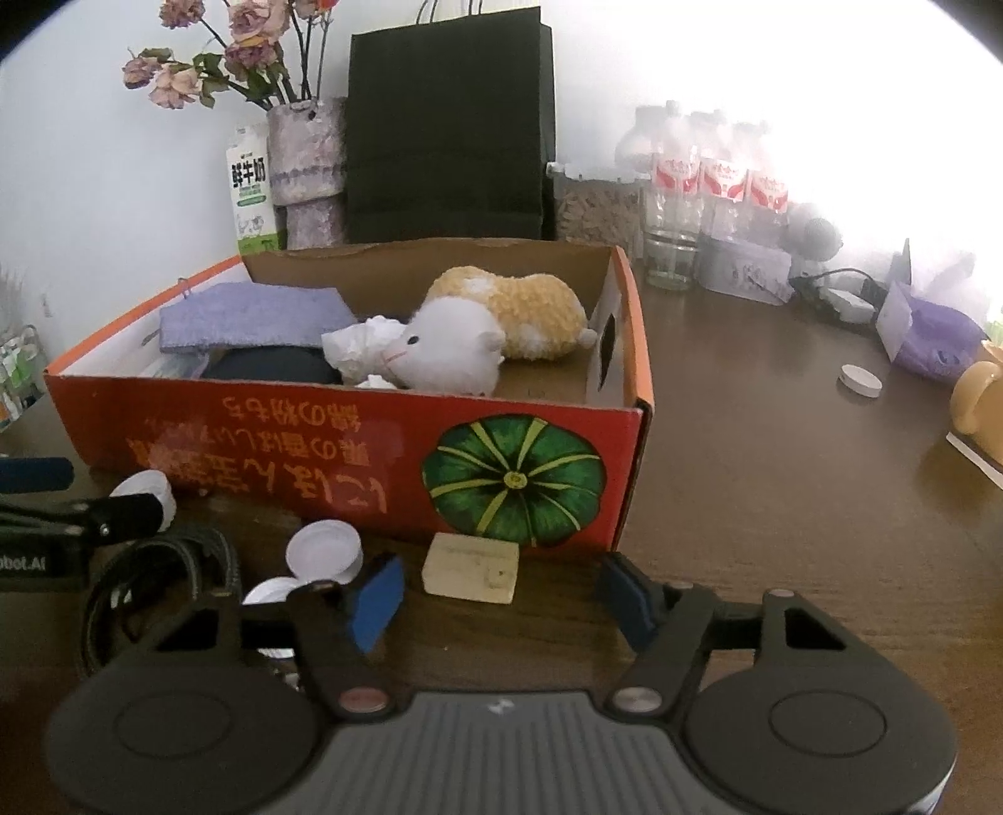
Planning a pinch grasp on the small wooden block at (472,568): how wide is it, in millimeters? 24 millimeters
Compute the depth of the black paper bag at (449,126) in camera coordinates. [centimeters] 44.7 centimeters
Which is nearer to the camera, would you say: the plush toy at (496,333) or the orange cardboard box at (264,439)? the orange cardboard box
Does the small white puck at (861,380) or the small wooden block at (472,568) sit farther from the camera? the small white puck
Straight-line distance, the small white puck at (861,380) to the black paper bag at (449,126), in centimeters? 50.3 centimeters
